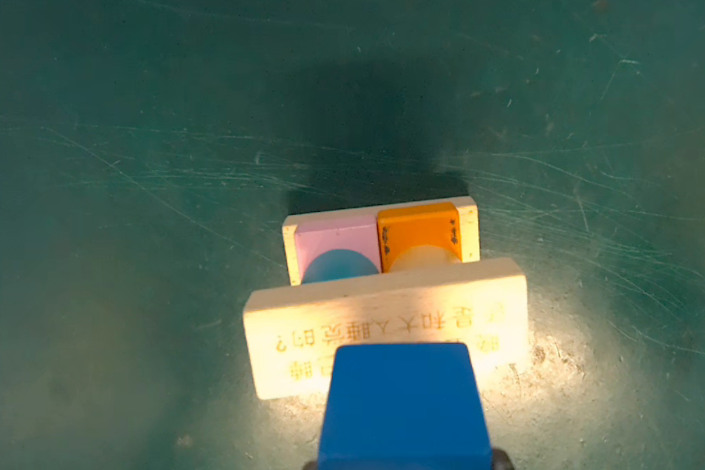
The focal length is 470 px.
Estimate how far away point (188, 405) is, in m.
0.216
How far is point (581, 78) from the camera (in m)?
0.189
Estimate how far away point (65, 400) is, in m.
0.212
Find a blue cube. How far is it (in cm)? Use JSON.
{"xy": [403, 457], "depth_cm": 8.1}
